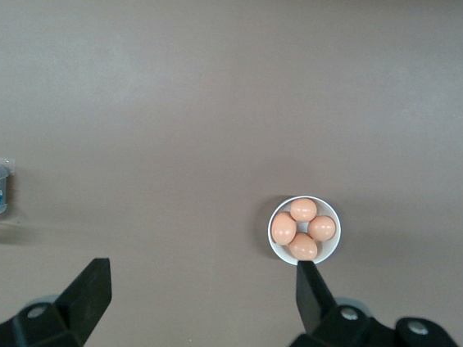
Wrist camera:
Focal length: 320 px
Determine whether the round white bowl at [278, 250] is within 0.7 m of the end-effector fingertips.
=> yes
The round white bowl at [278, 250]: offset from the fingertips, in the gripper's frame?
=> 0.099 m right, 0.146 m down, 0.350 m forward
